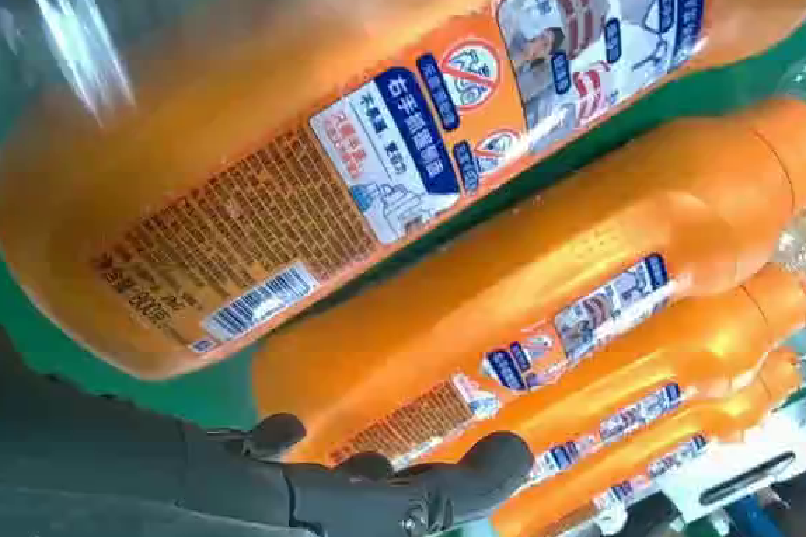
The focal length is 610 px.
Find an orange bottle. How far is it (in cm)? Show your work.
Position in the image: (534, 518)
Opposite edges: (500, 535), (797, 368)
Size in pixels = √((797 − 500)² + (535 − 368)²) = 341 px
True size ≈ 26.0 cm
Distance = focal length × true size ÷ size in pixels = 610 × 26.0 ÷ 341 = 46.5 cm
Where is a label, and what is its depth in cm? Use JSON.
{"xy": [505, 83], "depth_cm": 14.6}
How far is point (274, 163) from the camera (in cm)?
13.9
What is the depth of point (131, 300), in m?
0.149
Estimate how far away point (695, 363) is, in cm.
33.0
